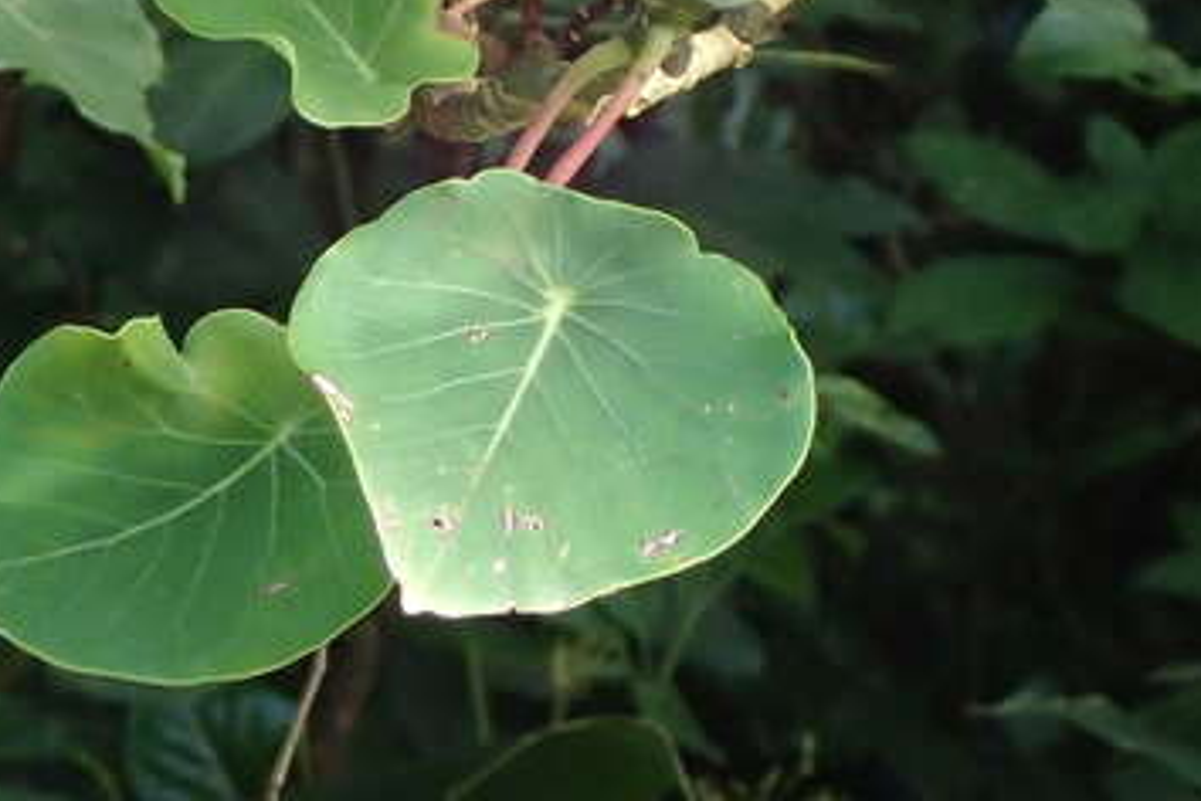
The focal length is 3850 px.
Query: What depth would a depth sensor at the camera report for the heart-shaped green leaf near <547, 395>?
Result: 86.5 cm
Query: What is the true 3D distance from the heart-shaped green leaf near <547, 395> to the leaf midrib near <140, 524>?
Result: 10.5 cm
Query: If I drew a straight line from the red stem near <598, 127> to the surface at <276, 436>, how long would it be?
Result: 10.6 cm
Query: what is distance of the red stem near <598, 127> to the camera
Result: 92.1 cm
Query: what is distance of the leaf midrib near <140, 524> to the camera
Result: 89.7 cm
